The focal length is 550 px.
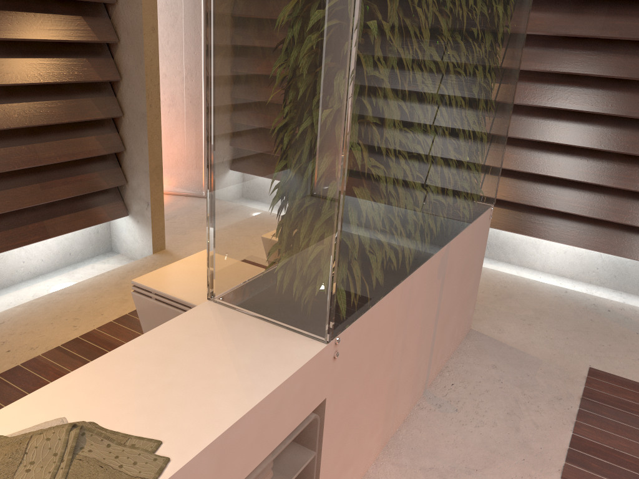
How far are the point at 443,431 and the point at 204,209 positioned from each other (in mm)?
2617

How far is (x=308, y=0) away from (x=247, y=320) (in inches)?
28.1

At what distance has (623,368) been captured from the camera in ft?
7.77

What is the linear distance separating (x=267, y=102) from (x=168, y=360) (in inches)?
22.3

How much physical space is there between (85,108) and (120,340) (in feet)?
4.12

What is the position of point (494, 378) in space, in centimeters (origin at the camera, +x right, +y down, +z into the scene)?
(70, 56, 223)

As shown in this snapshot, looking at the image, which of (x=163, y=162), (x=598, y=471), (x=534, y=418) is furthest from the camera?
(x=163, y=162)

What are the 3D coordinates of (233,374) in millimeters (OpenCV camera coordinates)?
(-171, 269, 1103)

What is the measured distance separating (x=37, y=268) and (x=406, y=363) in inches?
84.8

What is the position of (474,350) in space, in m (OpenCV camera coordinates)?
(0.68, 0.49, 2.42)

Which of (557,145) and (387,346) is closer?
(387,346)

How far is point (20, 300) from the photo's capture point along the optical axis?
2717 millimetres

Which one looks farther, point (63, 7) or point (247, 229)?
point (63, 7)

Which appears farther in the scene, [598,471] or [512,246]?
[512,246]

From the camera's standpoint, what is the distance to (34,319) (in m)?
2.43

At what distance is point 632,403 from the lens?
212 centimetres

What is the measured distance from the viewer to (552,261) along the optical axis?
3467 mm

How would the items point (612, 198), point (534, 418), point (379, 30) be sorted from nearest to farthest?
point (379, 30)
point (534, 418)
point (612, 198)

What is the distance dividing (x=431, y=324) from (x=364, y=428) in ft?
1.71

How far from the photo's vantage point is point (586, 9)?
2.93 m

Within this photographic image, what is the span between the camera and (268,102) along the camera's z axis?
114 cm

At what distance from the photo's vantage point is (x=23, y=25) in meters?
2.46

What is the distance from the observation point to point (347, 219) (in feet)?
3.82
